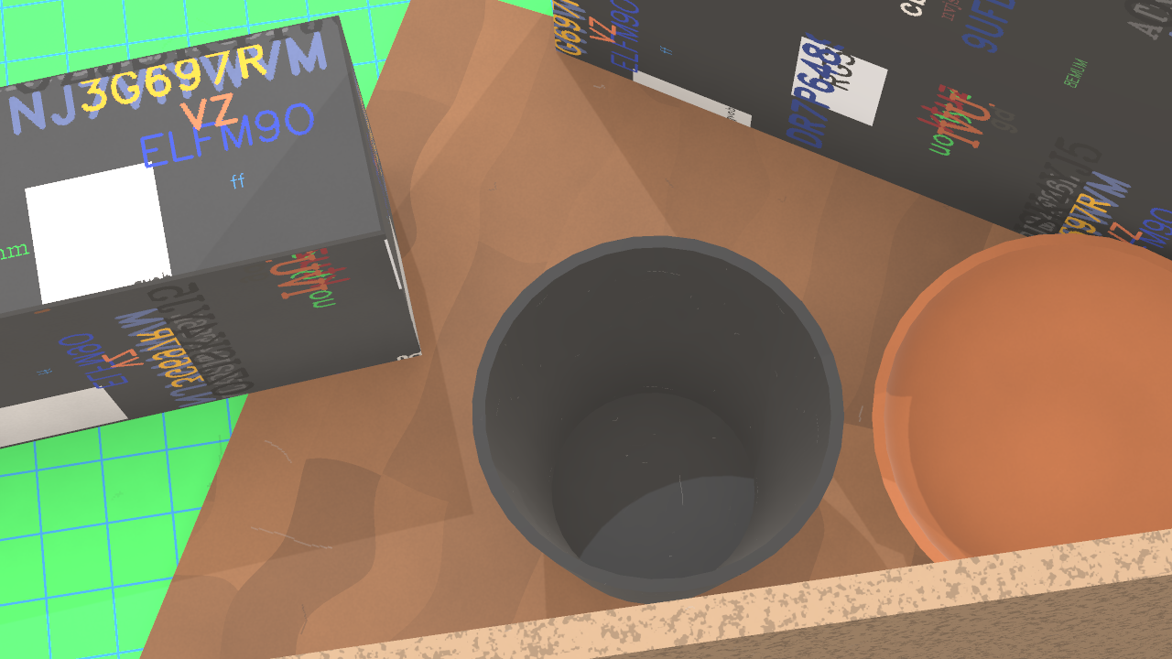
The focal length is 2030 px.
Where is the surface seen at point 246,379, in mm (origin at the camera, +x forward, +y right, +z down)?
(539, -90, 13)

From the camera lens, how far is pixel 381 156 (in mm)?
573

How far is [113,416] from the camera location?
543 mm

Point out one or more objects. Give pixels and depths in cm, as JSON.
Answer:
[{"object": "cup", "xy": [657, 415], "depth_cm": 54.3}]

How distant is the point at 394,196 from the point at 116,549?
4.83 inches

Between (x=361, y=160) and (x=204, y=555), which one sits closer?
(x=361, y=160)

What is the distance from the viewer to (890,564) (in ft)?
1.75

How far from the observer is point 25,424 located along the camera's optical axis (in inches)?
20.97

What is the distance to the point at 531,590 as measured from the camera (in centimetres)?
53.3

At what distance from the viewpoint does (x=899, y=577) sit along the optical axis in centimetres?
31.0

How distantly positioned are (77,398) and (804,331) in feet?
0.62

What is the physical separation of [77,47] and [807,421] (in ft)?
0.81

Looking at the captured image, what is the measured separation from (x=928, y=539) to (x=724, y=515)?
5.6 cm

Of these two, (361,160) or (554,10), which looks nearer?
(361,160)

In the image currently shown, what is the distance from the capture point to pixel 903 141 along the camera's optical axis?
540mm

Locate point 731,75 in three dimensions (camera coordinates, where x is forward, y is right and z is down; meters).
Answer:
(0.548, 0.039, -0.069)

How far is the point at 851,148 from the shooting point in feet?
1.83
